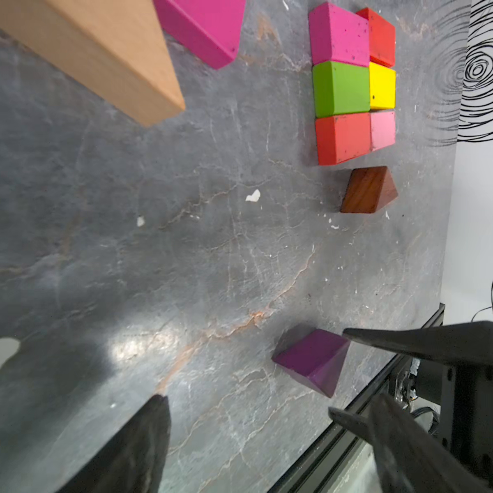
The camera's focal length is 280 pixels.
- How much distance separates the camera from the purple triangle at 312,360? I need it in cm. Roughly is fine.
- 18cm
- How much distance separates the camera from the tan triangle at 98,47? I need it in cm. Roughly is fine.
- 7cm
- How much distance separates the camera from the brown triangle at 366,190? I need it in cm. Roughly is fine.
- 22cm
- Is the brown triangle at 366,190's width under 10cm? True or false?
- True
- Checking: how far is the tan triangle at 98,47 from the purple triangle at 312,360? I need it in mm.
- 174mm
